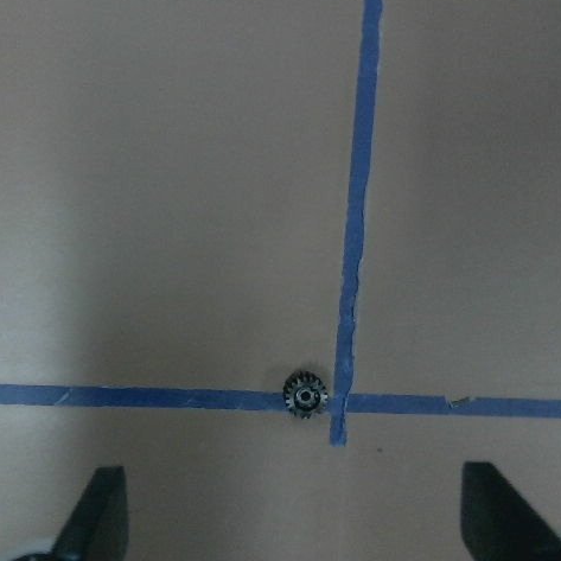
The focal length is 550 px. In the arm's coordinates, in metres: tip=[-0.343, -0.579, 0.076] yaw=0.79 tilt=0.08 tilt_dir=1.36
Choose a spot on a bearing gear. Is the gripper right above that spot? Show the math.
Bearing gear: pixel (306, 395)
Where the gripper would land: (257, 376)
Offset right in the picture: about 0.025 m
Offset up in the picture: about -0.009 m
Picture right, in the arm's axes = (cos(yaw), sin(yaw)) = (cos(0.79), sin(0.79)) = (0.704, 0.710)
Picture up, in the arm's axes = (-sin(yaw), cos(yaw)) = (-0.710, 0.704)
Move = offset right * picture right + offset up * picture up = 0.025 * (0.704, 0.710) + (-0.009) * (-0.710, 0.704) = (0.024, 0.011) m
New position = tip + move = (-0.343, -0.579) + (0.024, 0.011) = (-0.319, -0.568) m
Length of the move = sqrt(0.024^2 + 0.011^2) = 0.026 m
Lined up (within 0.02 m)? 0.026 >= 0.02, so no
